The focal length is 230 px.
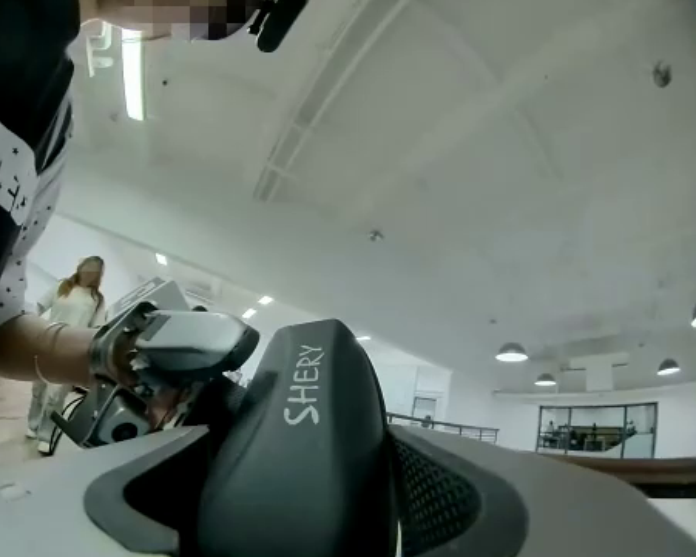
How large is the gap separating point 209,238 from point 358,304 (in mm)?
2593

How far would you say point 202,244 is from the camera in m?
2.861

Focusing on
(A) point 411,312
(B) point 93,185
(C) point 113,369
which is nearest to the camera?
(C) point 113,369

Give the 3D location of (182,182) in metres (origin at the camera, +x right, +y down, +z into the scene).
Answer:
(-2.188, -1.415, 2.632)

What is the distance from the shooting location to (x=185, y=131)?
7.315 feet

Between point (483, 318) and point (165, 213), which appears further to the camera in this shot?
point (483, 318)

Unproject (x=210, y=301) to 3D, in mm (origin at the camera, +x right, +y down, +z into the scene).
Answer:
(-4112, 626, 6184)

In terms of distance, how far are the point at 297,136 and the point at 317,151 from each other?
367mm

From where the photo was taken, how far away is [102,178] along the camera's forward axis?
6.762 ft

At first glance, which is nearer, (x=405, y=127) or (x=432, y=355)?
(x=405, y=127)

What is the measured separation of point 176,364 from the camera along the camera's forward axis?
0.092 m

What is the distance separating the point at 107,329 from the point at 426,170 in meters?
3.160

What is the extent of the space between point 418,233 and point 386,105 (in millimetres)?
1870

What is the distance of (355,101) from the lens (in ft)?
7.119

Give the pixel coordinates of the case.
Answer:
(297, 513)

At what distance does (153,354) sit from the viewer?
9.4cm

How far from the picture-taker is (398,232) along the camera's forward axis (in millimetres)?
3631

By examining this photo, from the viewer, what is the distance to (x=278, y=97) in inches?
78.69
